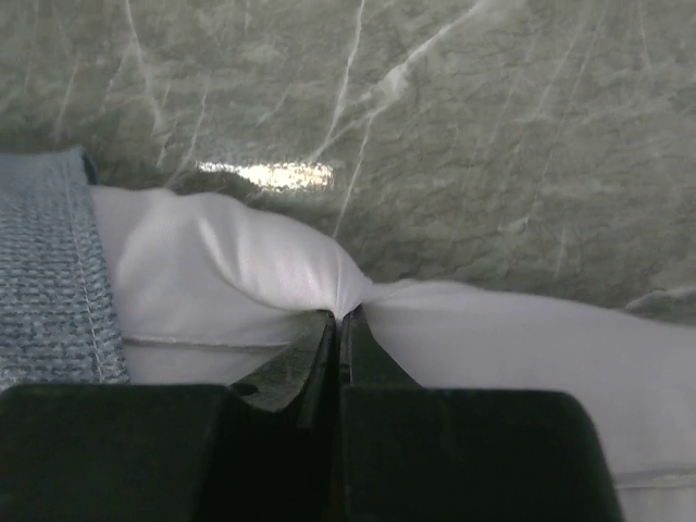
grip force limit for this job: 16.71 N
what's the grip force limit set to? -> the grip force limit is 16.71 N.
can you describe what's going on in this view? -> a dark gripper is pinching some smooth white fabric, which bunches up where the jaws meet. a blue-grey woven textile sits at the left edge. behind it all is a grey-green marbled surface with pale veins and a bright reflection.
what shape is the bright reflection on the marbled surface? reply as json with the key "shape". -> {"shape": "elongated strip"}
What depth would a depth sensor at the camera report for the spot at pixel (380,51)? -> about 23.2 cm
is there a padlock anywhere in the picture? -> no, there's no padlock in view.
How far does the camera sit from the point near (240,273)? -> about 17.3 cm
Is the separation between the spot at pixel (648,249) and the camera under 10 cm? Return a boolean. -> false
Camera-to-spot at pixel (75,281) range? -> about 17.2 cm
